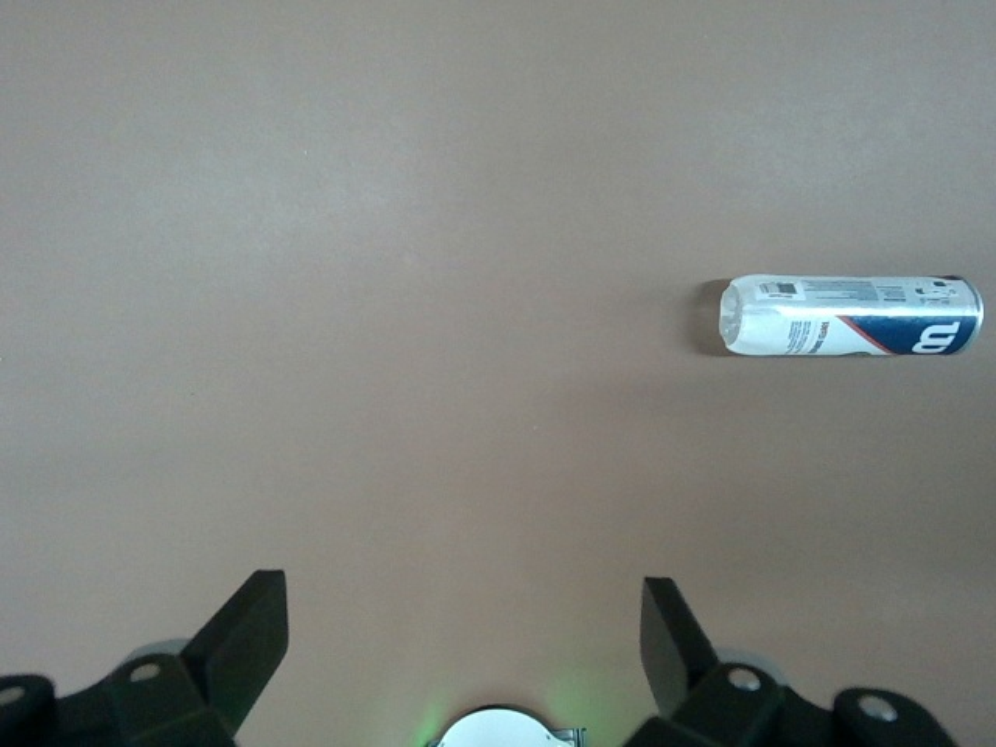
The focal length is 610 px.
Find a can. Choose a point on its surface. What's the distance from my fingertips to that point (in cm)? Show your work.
Where the fingertips would meet: pixel (465, 608), depth ≈ 16.4 cm
Can: pixel (772, 315), depth ≈ 53.3 cm
Forward = object depth - fingertip depth = 53.3 - 16.4 = 36.9 cm
Right of the fingertips ≈ 25.0 cm
Down from the fingertips ≈ -12.0 cm
Total distance = sqrt(forward^2 + right^2 + down^2) = sqrt(36.9^2 + 25.0^2 + (-12.0)^2) = 46.2 cm
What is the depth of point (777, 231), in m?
0.588
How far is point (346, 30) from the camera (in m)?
0.542
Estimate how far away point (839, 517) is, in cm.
66.0
